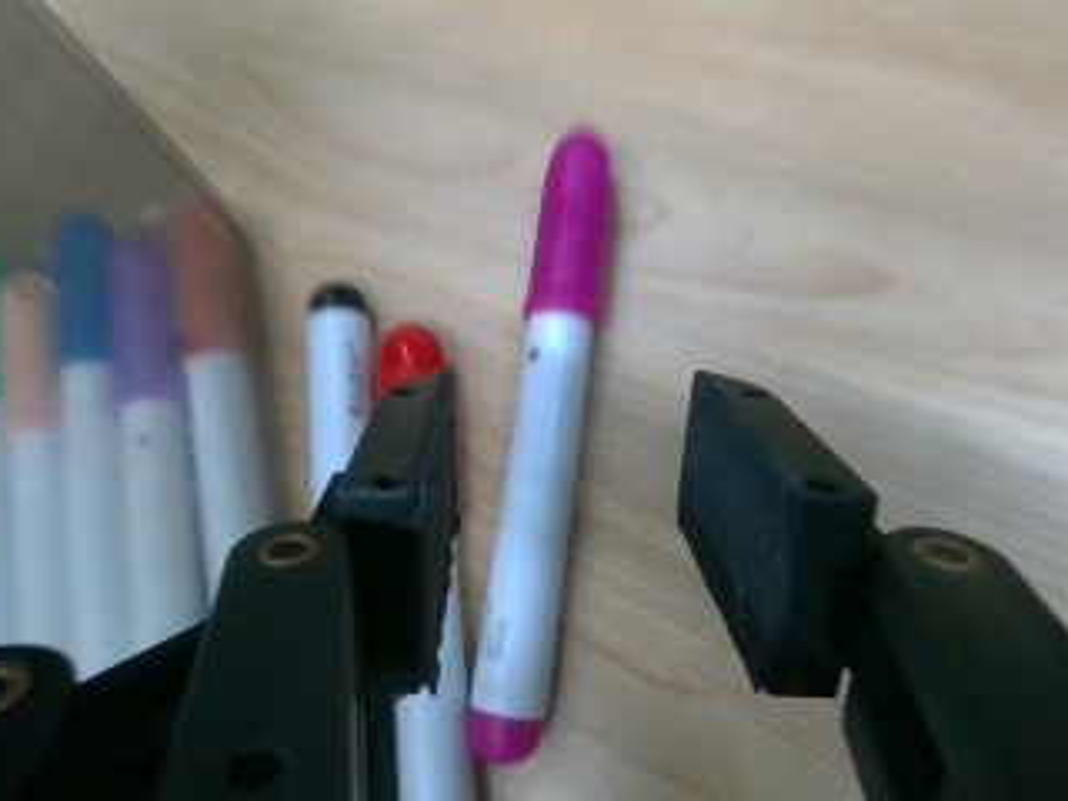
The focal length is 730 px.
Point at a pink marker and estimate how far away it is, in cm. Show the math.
Location: (508, 712)
Edges: (513, 443), (576, 451)
Span in the image = √((576 − 513)² + (451 − 443)²) = 64 px
Actual span ≈ 1.3 cm
Depth = focal length × actual span / span in the image = 730 × 1.3 / 64 = 14.8 cm
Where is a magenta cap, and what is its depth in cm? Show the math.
Location: (572, 231)
Edges: (537, 219), (610, 229)
Span in the image = √((610 − 537)² + (229 − 219)²) = 74 px
Actual span ≈ 1.6 cm
Depth = focal length × actual span / span in the image = 730 × 1.6 / 74 = 15.8 cm
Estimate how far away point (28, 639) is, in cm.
16.3
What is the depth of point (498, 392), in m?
0.170
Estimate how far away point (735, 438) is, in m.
0.089
